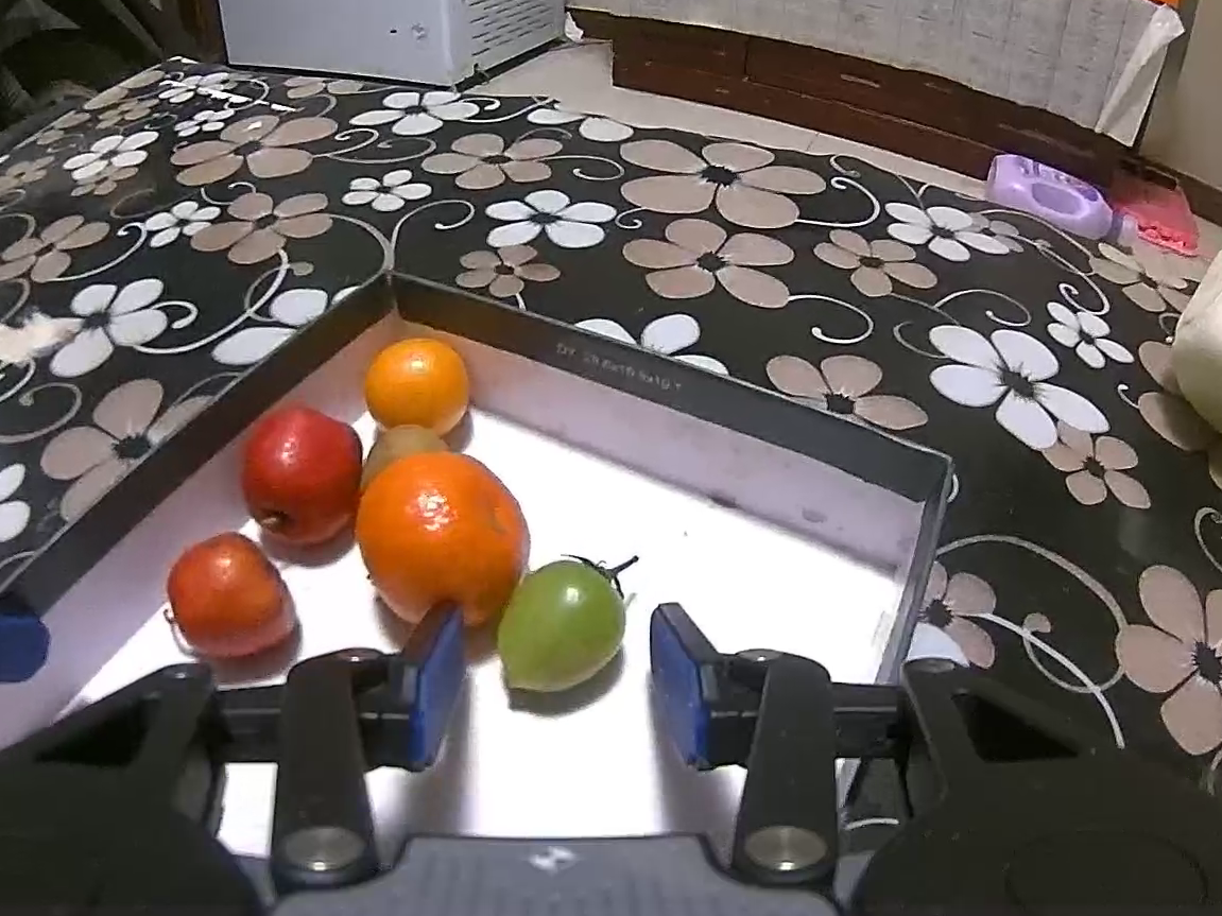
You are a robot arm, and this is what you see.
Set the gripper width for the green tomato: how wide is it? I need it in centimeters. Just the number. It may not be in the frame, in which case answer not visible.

2.7

